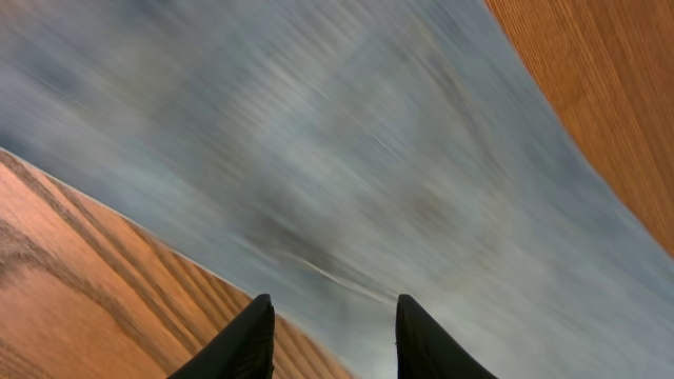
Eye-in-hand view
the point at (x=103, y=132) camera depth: 0.162 metres
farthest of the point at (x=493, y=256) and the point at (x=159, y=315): the point at (x=493, y=256)
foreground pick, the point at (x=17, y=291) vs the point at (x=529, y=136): the point at (x=17, y=291)
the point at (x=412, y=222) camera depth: 0.220 metres
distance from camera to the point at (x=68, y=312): 0.171 metres
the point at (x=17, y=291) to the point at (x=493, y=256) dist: 0.279 metres
